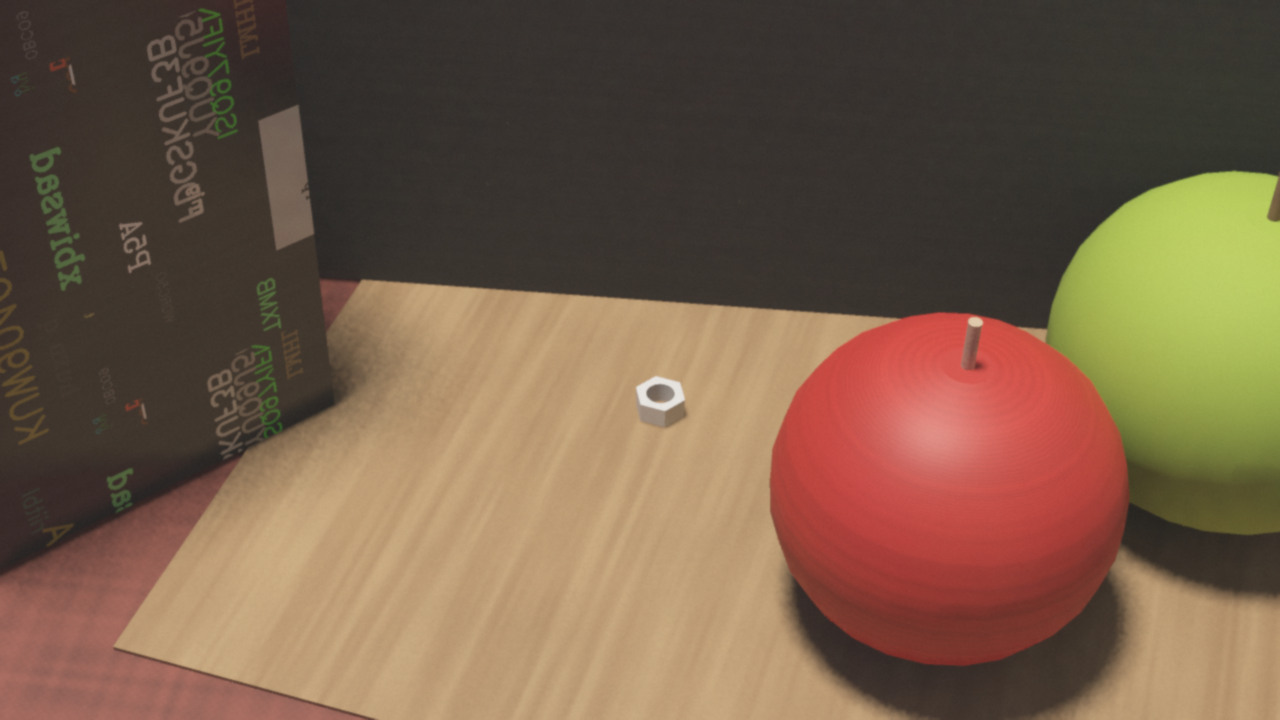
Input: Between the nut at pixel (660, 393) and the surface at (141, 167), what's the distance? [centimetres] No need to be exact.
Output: 13 cm.
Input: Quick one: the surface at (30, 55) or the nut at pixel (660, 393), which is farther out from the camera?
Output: The nut at pixel (660, 393).
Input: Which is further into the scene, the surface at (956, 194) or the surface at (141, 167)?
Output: The surface at (956, 194).
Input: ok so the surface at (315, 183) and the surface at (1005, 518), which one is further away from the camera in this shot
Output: The surface at (315, 183).
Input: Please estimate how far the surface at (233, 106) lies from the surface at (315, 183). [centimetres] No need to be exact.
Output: 8 cm.
